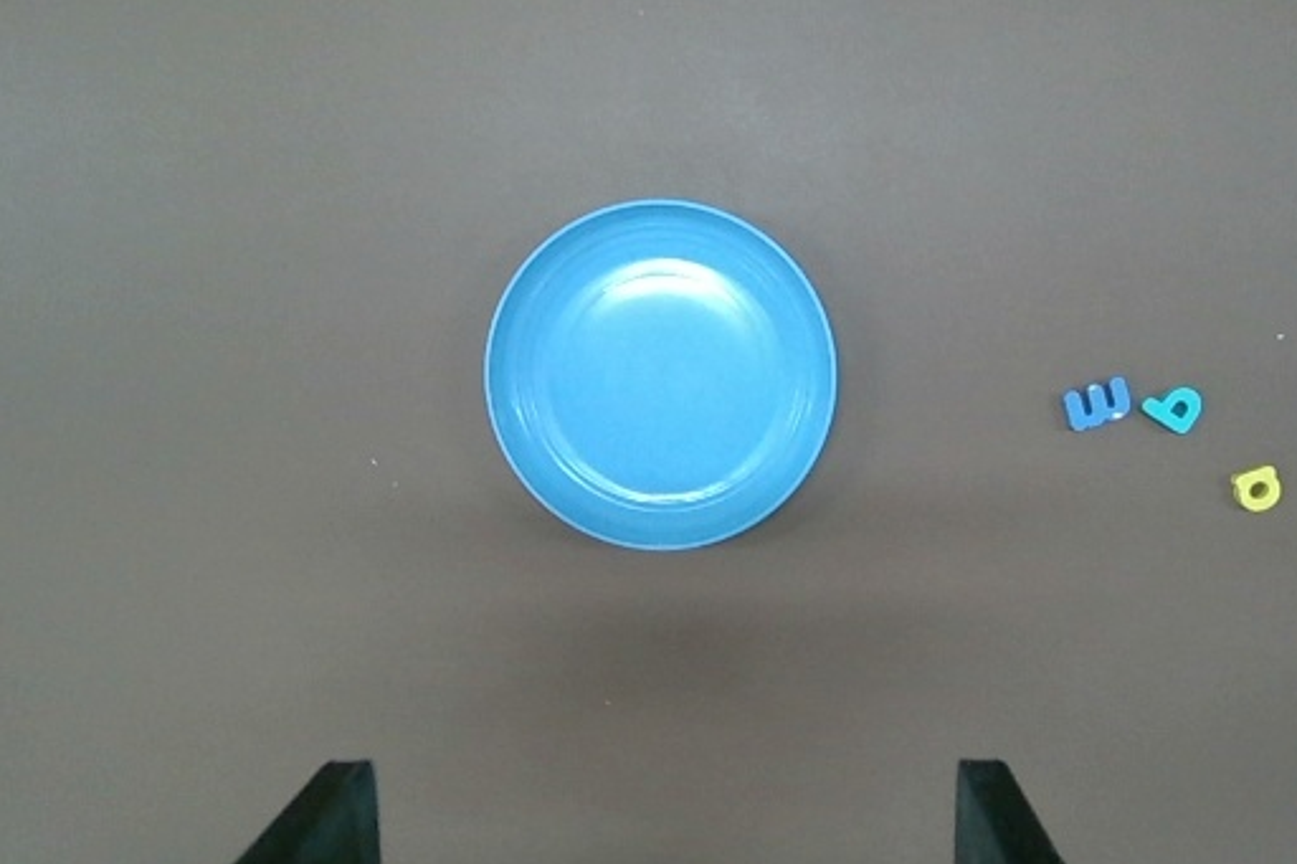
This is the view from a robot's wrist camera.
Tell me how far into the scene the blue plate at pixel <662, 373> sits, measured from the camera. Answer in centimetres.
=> Approximately 56.6 centimetres
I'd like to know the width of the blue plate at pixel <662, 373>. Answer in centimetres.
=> Approximately 19.8 centimetres
